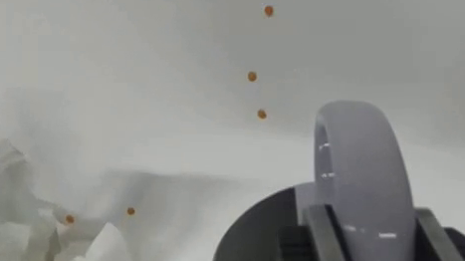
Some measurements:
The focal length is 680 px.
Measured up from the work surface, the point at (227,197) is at 0.0 cm.
